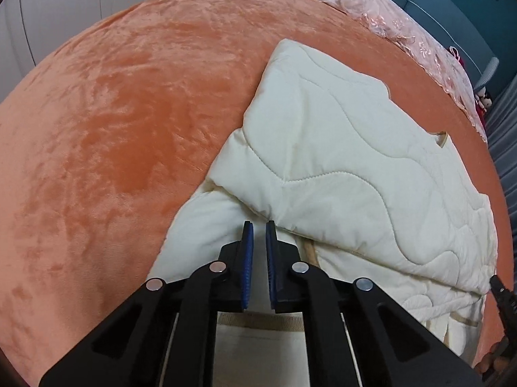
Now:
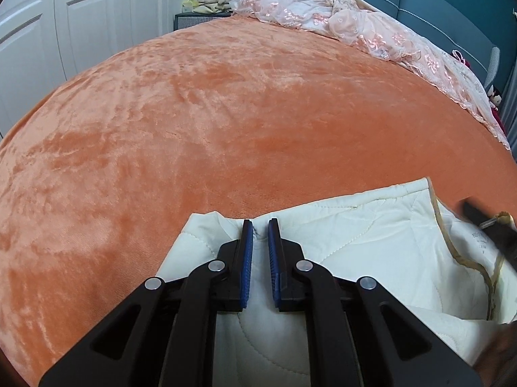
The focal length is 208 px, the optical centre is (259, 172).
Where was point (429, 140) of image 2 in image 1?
[391, 82]
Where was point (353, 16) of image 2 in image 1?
out of view
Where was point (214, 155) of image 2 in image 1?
[275, 47]
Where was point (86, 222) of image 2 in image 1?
[218, 54]
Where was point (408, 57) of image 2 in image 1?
[403, 39]
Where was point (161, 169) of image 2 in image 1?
[252, 45]
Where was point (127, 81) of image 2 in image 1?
[208, 8]
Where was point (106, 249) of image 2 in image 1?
[233, 62]
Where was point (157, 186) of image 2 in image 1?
[253, 50]
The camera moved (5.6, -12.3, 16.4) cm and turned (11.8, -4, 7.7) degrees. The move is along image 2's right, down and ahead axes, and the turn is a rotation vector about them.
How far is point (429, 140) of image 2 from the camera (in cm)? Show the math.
In image 1: (391, 82)
Lens distortion: too large to triangulate
Depth ≈ 22.5 cm
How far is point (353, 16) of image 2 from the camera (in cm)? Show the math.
In image 1: out of view, so can't triangulate
Depth ≈ 60.5 cm
